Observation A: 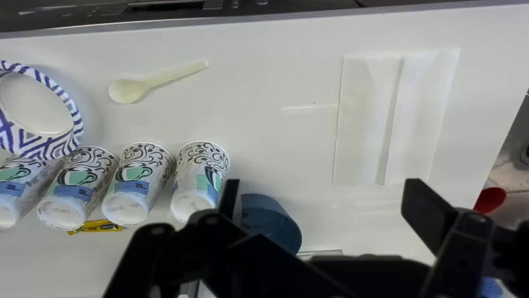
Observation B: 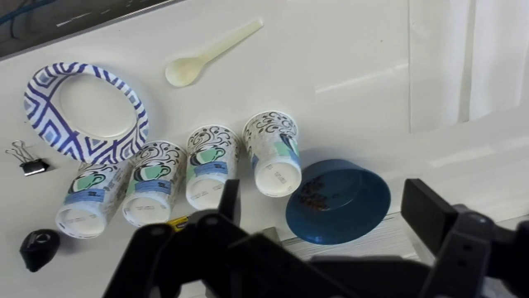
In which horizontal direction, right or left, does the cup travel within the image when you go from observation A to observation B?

right

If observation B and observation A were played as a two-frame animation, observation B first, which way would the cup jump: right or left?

left

